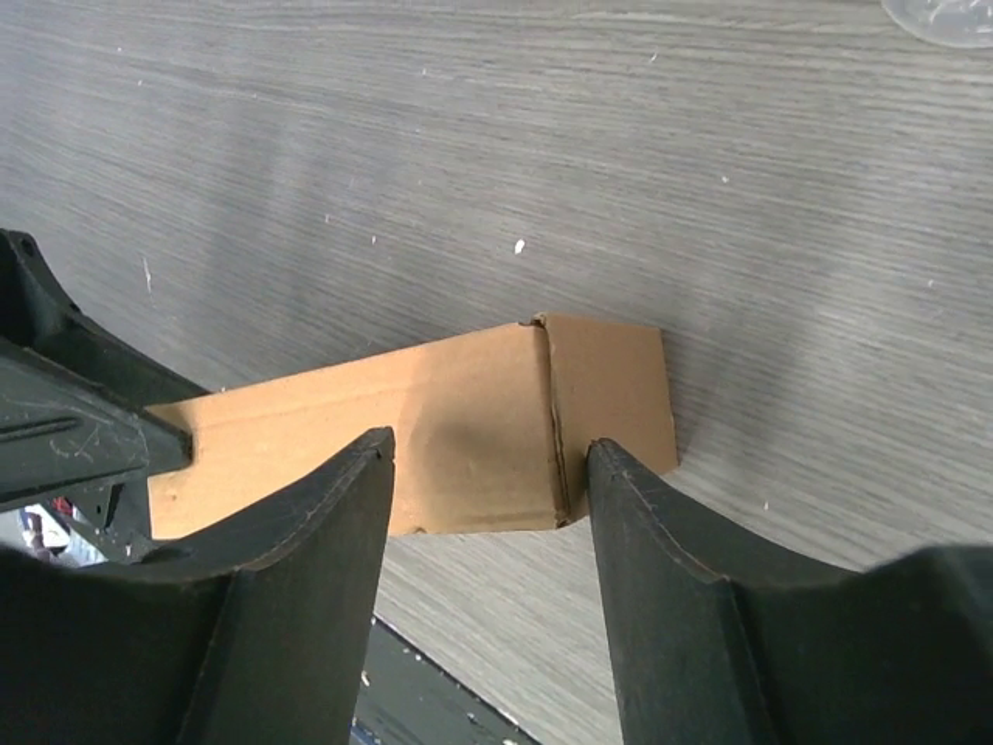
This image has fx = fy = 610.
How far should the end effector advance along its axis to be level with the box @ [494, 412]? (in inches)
approx. 0.2 inches
